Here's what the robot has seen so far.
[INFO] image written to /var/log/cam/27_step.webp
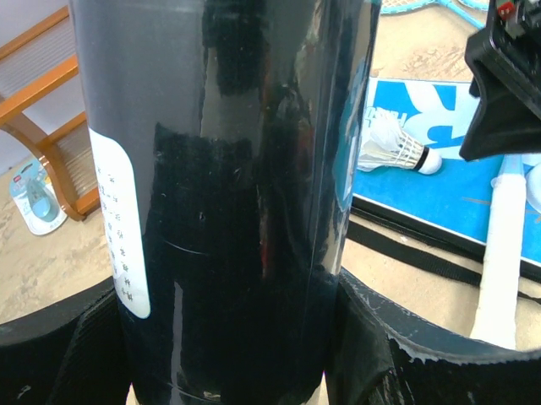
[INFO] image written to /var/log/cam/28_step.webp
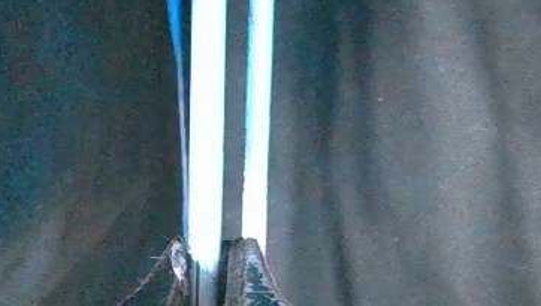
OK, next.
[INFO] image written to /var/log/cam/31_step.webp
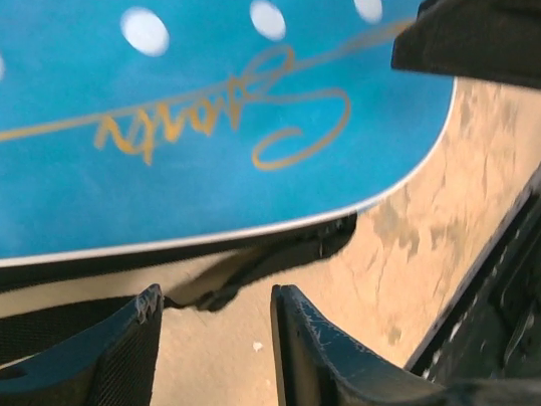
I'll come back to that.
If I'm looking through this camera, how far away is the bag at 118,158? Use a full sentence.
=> Along the camera's viewing axis, the bag at 118,158 is 165 mm out.
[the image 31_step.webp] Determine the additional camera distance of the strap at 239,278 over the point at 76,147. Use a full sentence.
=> Measured from the camera, the strap at 239,278 sits behind the point at 76,147 by 57 mm.
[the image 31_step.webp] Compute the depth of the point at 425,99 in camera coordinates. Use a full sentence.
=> The point at 425,99 sits 270 mm from the camera.
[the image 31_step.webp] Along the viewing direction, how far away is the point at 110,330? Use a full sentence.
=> The z-distance from the camera to the point at 110,330 is 100 mm.
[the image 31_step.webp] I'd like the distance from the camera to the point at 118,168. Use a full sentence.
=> The picture puts the point at 118,168 at a depth of 165 mm.
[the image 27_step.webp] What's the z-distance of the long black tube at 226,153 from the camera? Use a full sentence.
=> The long black tube at 226,153 sits 66 mm from the camera.
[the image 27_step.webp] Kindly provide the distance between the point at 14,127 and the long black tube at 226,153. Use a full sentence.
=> Measured point to point, the point at 14,127 and the long black tube at 226,153 are 523 mm apart.
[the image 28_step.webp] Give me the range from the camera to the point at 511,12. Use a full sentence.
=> The scene depth at the point at 511,12 is 190 mm.
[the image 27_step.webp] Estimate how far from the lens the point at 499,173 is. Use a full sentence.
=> From the lens, the point at 499,173 is about 348 mm away.
